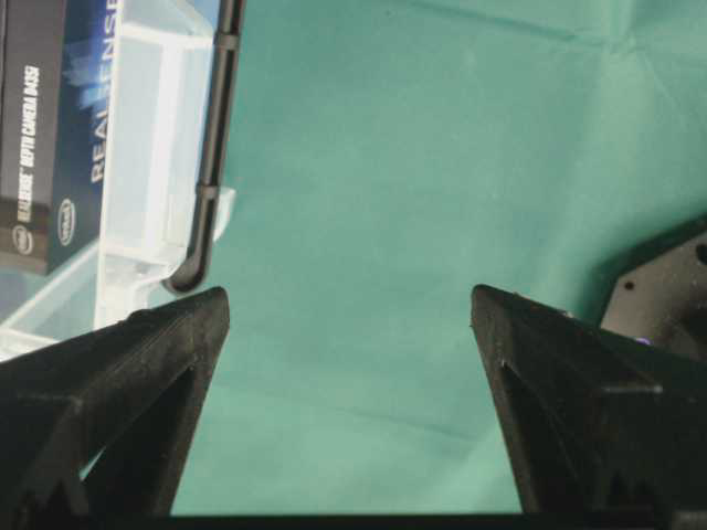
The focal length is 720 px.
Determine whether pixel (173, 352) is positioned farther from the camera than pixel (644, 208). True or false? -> false
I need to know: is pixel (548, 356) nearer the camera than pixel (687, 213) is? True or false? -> true
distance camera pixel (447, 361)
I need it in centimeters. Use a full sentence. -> Pixel (447, 361) has a depth from the camera of 42.9 cm.
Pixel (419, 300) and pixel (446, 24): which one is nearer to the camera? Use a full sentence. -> From the camera's viewpoint, the closer of pixel (419, 300) and pixel (446, 24) is pixel (446, 24).
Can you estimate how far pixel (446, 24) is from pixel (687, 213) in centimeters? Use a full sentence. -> The Euclidean distance from pixel (687, 213) to pixel (446, 24) measures 16.2 cm.
